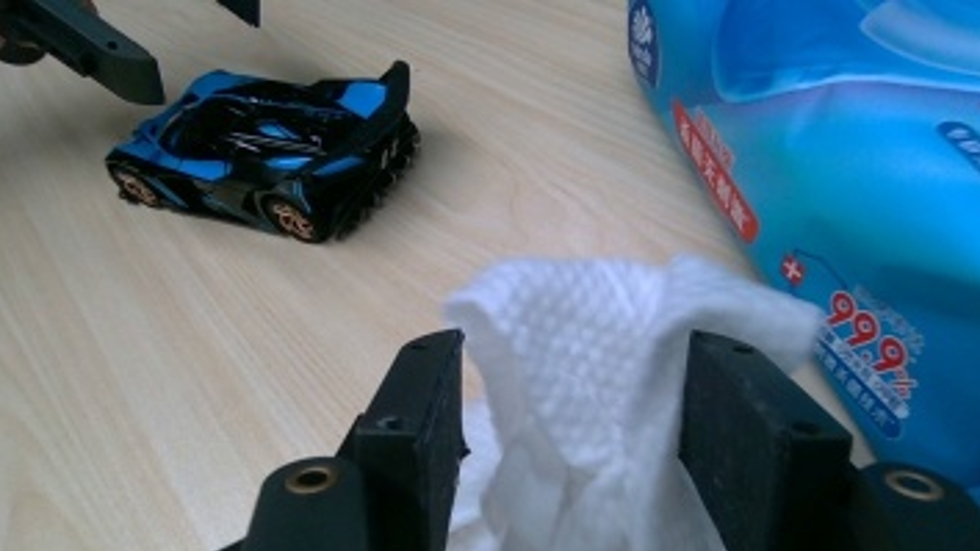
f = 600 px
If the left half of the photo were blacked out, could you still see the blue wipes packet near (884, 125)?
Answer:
yes
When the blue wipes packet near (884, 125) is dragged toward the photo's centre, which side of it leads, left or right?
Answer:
left
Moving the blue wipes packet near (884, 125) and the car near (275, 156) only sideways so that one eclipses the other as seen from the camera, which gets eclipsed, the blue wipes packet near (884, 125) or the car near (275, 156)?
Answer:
the car
